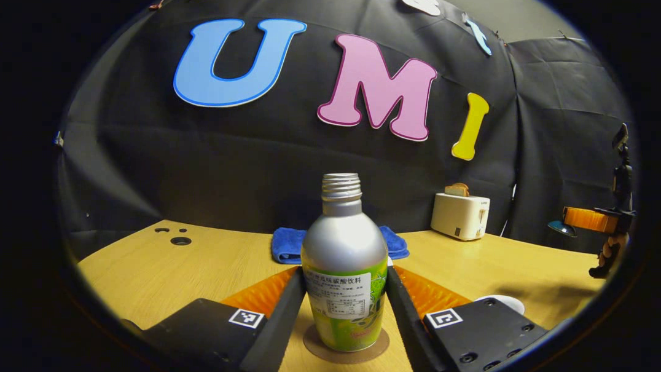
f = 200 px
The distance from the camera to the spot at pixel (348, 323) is 9.6 centimetres.
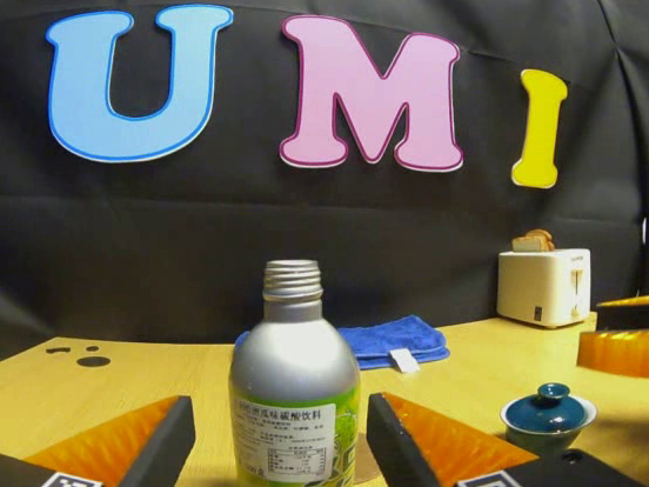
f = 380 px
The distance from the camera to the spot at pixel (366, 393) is 36.6 centimetres.
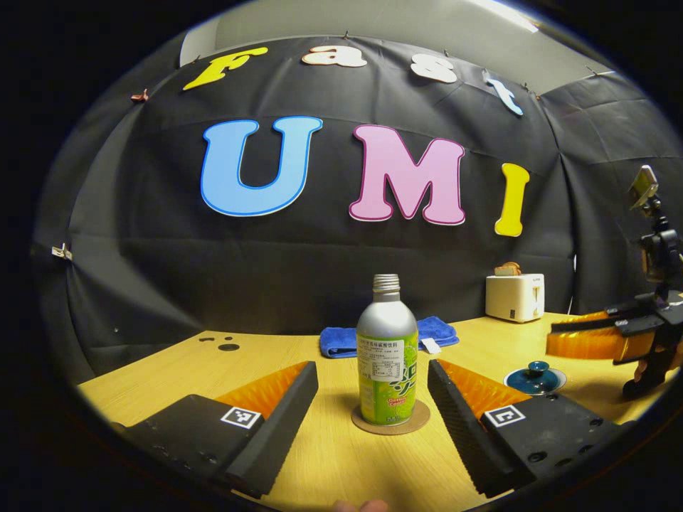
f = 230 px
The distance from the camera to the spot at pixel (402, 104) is 48.2 centimetres.
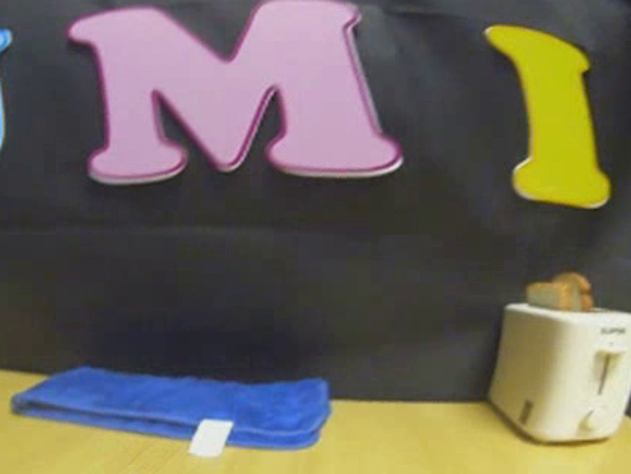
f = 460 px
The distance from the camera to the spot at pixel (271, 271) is 53.8 centimetres.
